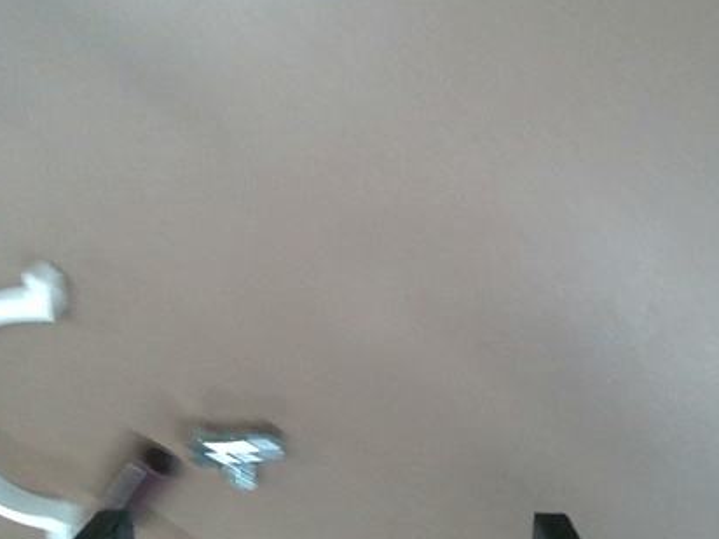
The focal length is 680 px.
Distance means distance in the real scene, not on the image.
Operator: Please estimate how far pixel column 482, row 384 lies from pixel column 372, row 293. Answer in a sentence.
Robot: The distance is about 97 mm.
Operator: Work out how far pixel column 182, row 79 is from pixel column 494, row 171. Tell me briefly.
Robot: Close to 197 mm.
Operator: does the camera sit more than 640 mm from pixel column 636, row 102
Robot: no
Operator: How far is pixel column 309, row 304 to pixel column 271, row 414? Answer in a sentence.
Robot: It comes to 83 mm.
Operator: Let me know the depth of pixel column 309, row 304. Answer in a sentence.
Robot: I'd say 442 mm.
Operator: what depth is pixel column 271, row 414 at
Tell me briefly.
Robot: 461 mm, roughly.
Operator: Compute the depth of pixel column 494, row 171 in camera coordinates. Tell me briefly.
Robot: Around 418 mm.
